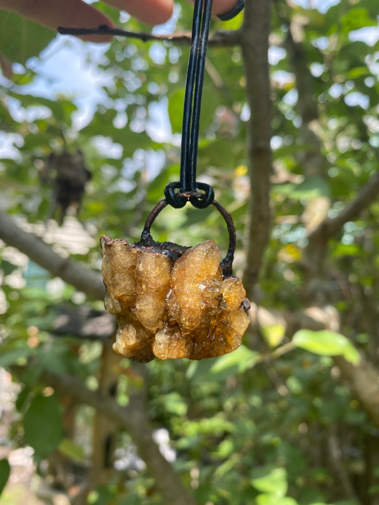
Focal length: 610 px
Jaw opening for the raw crystal point? Report lengths in cm. Use a full sentence. In reality, the raw crystal point is 4 cm wide.
From this vantage point, how far off is the raw crystal point? Report lengths in cm. Use a full sentence. The raw crystal point has a depth from the camera of 17 cm.
I'd like to know the width of the dark soldered metal. Report lengths in cm. Use a full sentence. The true width of the dark soldered metal is 3 cm.
Judging from the image, how far is the tree branch located at x=145, y=37 from the dark soldered metal located at x=181, y=249? Report lengths in cm. Use a full sentence. A straight line from the tree branch located at x=145, y=37 to the dark soldered metal located at x=181, y=249 would be 8 cm long.
What is the true 3D distance from the raw crystal point located at x=171, y=301 to the cord loop located at x=190, y=196? Report lengths in cm. Use a full sentence. A string stretched from the raw crystal point located at x=171, y=301 to the cord loop located at x=190, y=196 would measure 3 cm.
